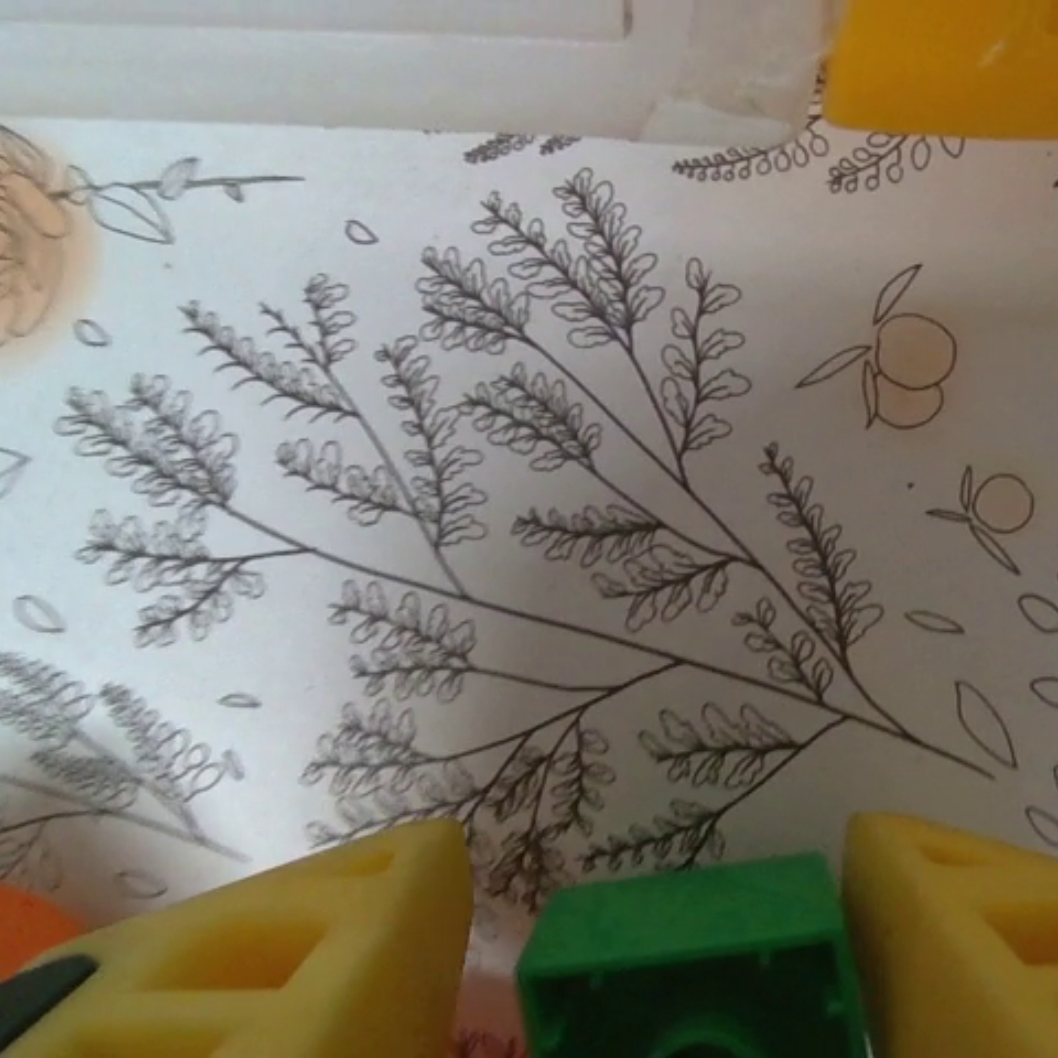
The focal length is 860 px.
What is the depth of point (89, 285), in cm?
10.9
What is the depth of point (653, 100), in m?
0.075
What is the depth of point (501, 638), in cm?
10.5
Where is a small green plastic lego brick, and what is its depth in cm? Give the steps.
Pixel: (717, 959)
Edge pixels: (523, 956), (851, 956)
Apparent size = 851 - 523 = 328 px
Real size: about 3.2 cm
Depth = focal length * real size / apparent size = 860 * 3.2 / 328 = 8.4 cm
